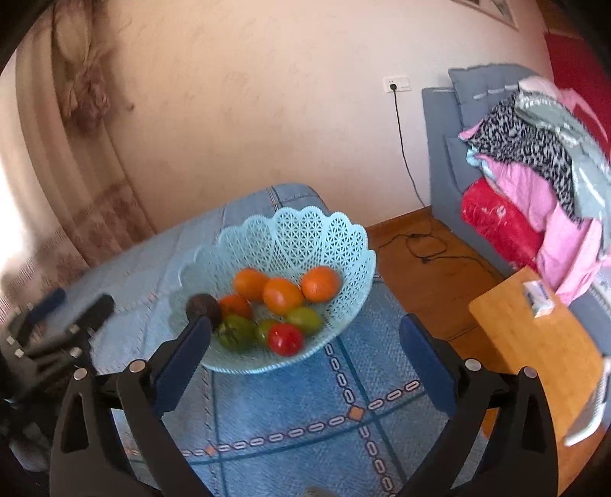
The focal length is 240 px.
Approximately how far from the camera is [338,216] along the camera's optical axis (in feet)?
0.858

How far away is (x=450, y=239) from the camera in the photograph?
4.124ft

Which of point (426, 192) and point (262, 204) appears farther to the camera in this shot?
point (426, 192)

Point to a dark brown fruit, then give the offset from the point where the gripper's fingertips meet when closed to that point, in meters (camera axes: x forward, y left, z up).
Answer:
(203, 307), offset (0.072, 0.094, -0.016)

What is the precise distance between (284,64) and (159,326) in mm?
1152

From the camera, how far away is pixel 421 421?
119 millimetres

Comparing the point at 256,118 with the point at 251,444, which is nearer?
the point at 251,444

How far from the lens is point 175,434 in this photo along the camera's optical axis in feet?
0.484

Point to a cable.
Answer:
[420,245]

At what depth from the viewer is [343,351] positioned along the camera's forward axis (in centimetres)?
18.9

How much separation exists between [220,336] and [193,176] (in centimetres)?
109.8

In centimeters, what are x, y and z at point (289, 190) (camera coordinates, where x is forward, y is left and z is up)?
(49.0, 2.8, 12.9)

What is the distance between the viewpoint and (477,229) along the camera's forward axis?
1006 mm

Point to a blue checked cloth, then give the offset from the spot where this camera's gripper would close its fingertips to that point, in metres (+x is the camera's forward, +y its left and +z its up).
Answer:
(290, 413), offset (0.023, 0.010, -0.090)

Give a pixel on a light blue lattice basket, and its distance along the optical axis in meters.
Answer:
[306, 233], 0.295 meters

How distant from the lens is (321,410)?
0.150 meters

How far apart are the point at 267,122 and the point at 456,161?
1.026 m

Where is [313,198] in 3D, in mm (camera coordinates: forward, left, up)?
(441, -21, 101)

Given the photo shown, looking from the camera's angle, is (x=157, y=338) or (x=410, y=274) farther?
(x=410, y=274)

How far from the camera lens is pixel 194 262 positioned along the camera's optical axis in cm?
26.8

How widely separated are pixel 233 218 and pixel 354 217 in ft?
3.415

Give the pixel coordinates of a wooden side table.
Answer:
[542, 337]
